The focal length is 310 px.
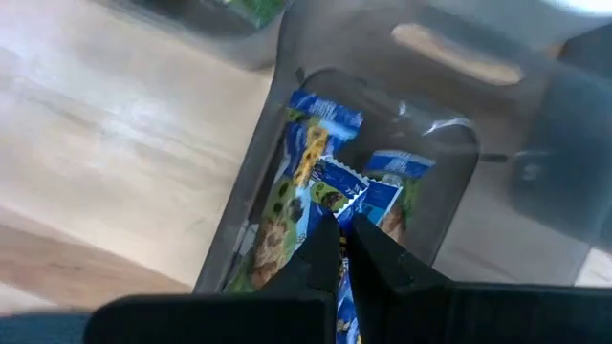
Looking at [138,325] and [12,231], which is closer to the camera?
[138,325]

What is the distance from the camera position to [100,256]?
19.3 cm

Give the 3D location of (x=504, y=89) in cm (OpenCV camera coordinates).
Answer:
(12.0, -5.1, 19.0)

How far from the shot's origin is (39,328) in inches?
7.62

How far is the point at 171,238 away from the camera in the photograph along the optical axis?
19.3 centimetres

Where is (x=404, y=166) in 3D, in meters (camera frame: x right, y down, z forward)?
(0.053, -0.003, 0.174)

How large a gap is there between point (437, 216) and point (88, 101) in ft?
0.735

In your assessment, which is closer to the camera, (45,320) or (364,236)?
(364,236)

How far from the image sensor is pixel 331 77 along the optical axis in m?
0.188

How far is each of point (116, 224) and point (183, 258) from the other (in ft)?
0.152

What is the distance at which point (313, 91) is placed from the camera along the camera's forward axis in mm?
187

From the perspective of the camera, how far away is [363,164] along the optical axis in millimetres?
190

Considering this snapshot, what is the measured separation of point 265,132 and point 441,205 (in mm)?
117

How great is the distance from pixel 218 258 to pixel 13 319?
133 mm

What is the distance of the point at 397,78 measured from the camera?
0.189 metres

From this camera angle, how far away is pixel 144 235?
193 mm

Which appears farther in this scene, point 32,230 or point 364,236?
point 32,230
